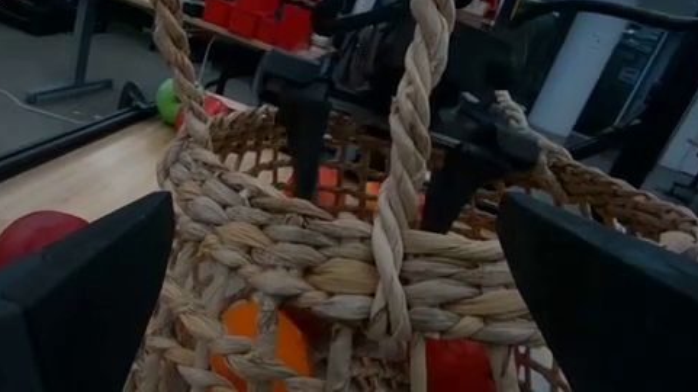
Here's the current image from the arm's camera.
- Does reaching the red fruit at (41, 227) mean moving the hand left or right? Return JSON.
- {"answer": "left"}
- Going 1.4 inches along the direction the fingers point: short of the basket at (331, 262) still? Return JSON.
- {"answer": false}
- How far must the jaws travel forward to reach the level of the red fruit at (41, 227) in inches? Roughly is fine. Return JSON.
- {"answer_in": 7}
- What two moves in the plane at right angles to the fingers would put the TCP in line with the basket at (331, 262) in inches? Roughly is fine. Return JSON. Use signs: + is right and down.
- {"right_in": 0, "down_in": 1}
